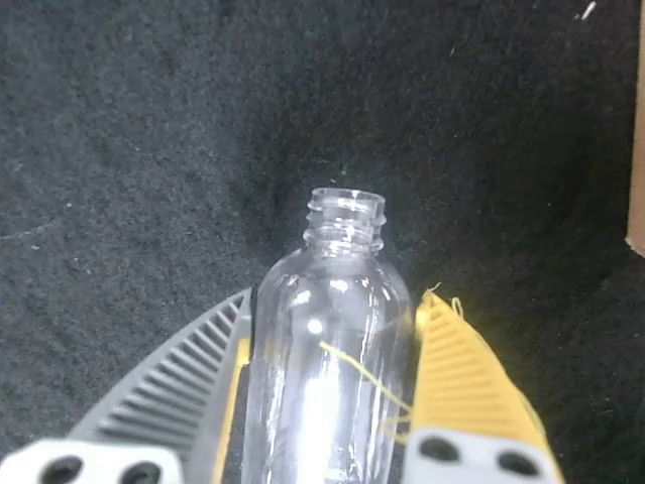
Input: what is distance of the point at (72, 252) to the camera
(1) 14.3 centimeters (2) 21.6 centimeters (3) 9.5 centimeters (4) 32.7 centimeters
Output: 1
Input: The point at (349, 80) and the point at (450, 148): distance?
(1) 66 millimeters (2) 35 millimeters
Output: 2
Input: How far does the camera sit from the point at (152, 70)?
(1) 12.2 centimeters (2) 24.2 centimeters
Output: 1
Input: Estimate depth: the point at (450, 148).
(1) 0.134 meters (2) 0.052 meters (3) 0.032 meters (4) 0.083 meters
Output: 1
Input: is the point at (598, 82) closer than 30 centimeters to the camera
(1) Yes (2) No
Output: 1
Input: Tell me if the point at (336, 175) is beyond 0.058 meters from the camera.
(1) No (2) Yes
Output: 2
